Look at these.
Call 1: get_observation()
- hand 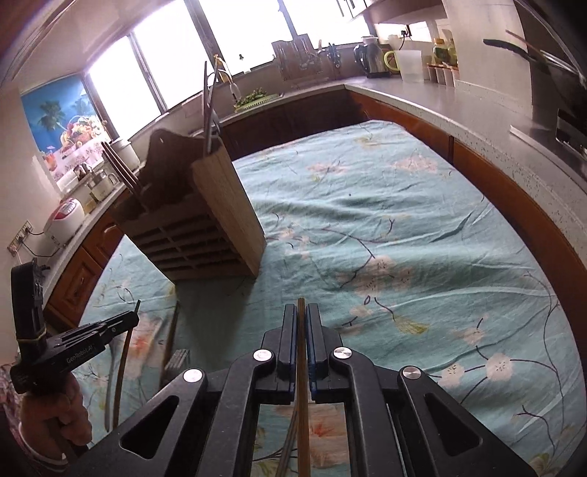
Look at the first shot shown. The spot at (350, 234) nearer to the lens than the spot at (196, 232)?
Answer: Nope
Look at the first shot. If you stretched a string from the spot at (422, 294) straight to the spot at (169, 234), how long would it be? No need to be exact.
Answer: Approximately 249 millimetres.
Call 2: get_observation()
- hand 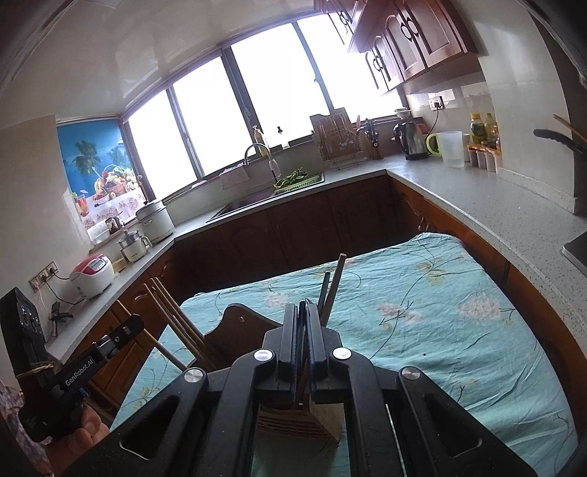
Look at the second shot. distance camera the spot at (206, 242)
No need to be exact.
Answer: About 1370 millimetres.
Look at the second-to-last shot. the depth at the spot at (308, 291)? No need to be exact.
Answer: I'd estimate 211 millimetres.
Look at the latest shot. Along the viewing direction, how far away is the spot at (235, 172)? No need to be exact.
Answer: I'd say 1661 millimetres.
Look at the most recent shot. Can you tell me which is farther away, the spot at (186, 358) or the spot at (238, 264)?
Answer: The spot at (238, 264) is farther.
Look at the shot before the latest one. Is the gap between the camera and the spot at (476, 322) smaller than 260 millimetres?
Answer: Yep
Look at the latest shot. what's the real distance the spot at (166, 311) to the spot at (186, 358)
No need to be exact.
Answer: 262 millimetres
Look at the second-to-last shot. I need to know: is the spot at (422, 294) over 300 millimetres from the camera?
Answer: Nope
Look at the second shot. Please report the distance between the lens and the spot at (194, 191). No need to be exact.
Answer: Maybe 1797 millimetres.
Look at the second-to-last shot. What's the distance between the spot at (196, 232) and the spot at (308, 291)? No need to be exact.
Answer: About 122 millimetres apart.
